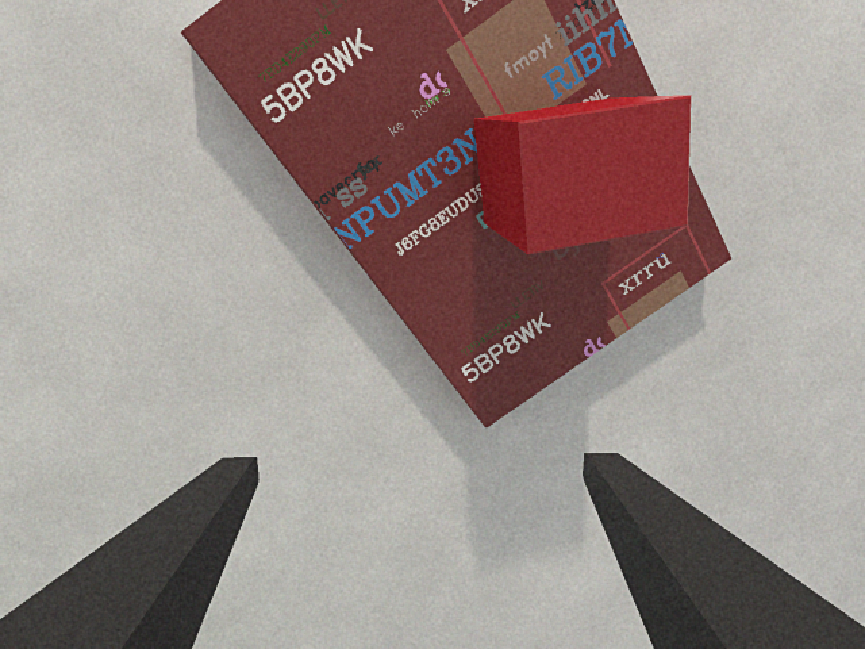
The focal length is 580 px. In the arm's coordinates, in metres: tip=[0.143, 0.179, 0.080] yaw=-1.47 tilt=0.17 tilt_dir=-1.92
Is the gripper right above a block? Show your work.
Block: pixel (585, 171)
Where the gripper would land: (371, 283)
Offset right in the picture ~ 0.066 m
Offset up in the picture ~ 0.057 m
Picture right, in the arm's axes = (cos(yaw), sin(yaw)) = (cos(-1.47), sin(-1.47)) = (0.101, -0.995)
Picture up, in the arm's axes = (-sin(yaw), cos(yaw)) = (0.995, 0.101)
Move = offset right * picture right + offset up * picture up = 0.066 * (0.101, -0.995) + 0.057 * (0.995, 0.101) = (0.063, -0.060) m
Target = tip + move = (0.143, 0.179) + (0.063, -0.060) = (0.206, 0.119) m
Distance to move = sqrt(0.063**2 + (-0.060)**2) = 0.087 m
Lined up (within 0.02 m)? 0.087 >= 0.02, so no
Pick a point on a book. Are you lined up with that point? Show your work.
Book: pixel (415, 173)
Where the gripper would land: (371, 283)
Offset right in the picture ~ 0.019 m
Offset up in the picture ~ 0.051 m
Picture right, in the arm's axes = (cos(yaw), sin(yaw)) = (cos(-1.47), sin(-1.47)) = (0.101, -0.995)
Picture up, in the arm's axes = (-sin(yaw), cos(yaw)) = (0.995, 0.101)
Move = offset right * picture right + offset up * picture up = 0.019 * (0.101, -0.995) + 0.051 * (0.995, 0.101) = (0.053, -0.014) m
Target = tip + move = (0.143, 0.179) + (0.053, -0.014) = (0.196, 0.165) m
Distance to move = sqrt(0.053**2 + (-0.014)**2) = 0.055 m
Lined up (within 0.02 m)? 0.055 >= 0.02, so no
